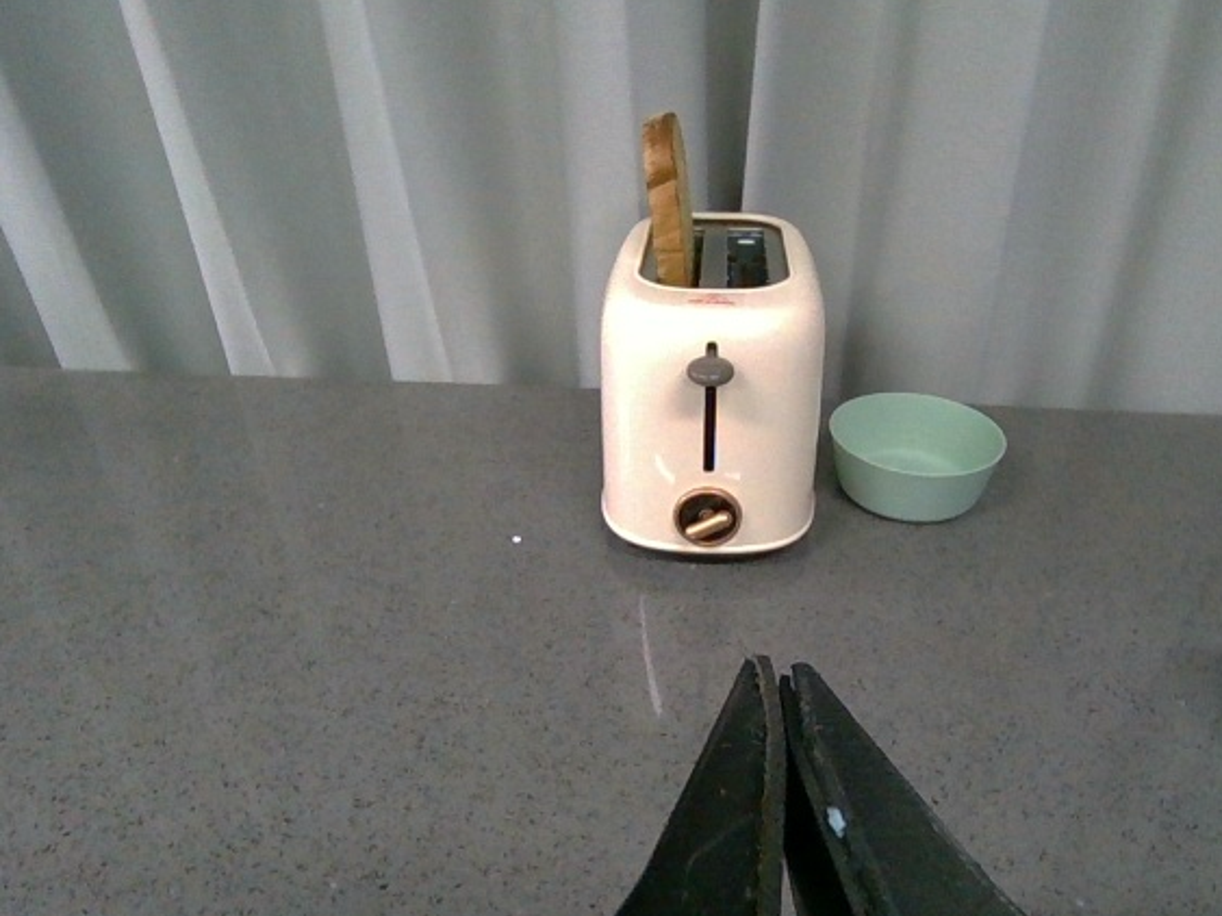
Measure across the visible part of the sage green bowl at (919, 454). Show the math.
Actual span ≈ 11.5 cm
Edges: (836, 458), (999, 458)
Apparent span = 999 - 836 = 163 px
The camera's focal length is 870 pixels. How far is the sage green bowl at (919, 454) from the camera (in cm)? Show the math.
Distance from the camera = focal length · actual span / apparent span = 870 · 11.5 / 163 = 61.4 cm
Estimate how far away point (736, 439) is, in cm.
48.4
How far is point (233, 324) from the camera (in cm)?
74.3
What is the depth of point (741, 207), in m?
0.68
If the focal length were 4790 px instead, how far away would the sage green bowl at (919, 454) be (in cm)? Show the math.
Distance from the camera = focal length · actual span / apparent span = 4790 · 11.5 / 163 = 337.9 cm
